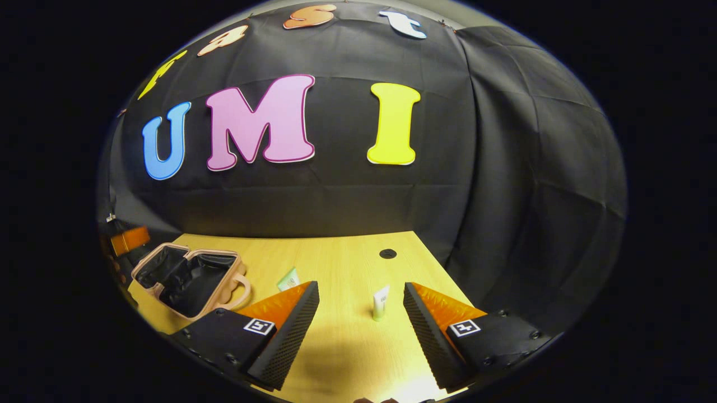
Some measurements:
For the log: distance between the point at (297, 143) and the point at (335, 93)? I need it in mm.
205 millimeters.
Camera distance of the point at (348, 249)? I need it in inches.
23.3 inches.
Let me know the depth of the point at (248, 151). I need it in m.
0.431 meters.
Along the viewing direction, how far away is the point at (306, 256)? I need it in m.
0.545 meters.
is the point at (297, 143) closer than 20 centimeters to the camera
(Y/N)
N.
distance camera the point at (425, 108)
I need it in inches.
19.5 inches.
